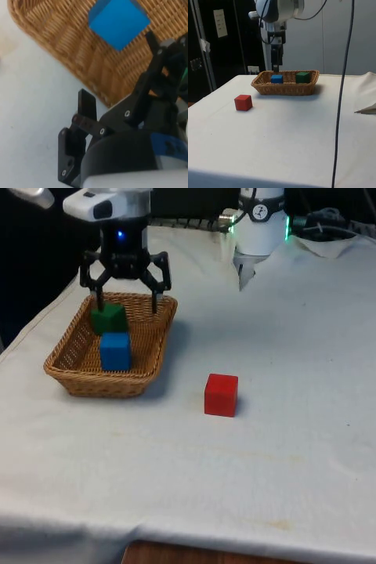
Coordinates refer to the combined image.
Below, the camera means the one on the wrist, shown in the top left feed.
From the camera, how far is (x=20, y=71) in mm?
383

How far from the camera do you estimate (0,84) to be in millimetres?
397

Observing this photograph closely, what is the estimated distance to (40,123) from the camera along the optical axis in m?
0.450

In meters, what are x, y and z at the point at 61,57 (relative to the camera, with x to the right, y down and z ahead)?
(-0.041, -0.047, 0.304)

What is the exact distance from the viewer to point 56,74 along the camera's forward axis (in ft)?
1.271

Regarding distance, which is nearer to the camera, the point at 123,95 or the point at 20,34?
the point at 20,34

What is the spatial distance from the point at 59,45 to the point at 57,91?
0.116 m

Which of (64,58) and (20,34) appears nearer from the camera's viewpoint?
(64,58)

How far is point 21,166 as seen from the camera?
0.524 m

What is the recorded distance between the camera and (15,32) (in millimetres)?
344

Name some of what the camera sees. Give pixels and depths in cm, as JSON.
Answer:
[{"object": "blue block", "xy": [119, 21], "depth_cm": 24.7}]

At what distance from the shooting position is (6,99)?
41.5cm

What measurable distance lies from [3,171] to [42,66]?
0.295 metres

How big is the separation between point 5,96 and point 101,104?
0.554ft

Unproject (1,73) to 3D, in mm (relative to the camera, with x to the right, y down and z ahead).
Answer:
(-149, -34, 383)

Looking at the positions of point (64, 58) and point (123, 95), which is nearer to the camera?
point (64, 58)

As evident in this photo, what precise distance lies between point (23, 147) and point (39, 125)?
7.4 cm

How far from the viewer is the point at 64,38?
0.315m
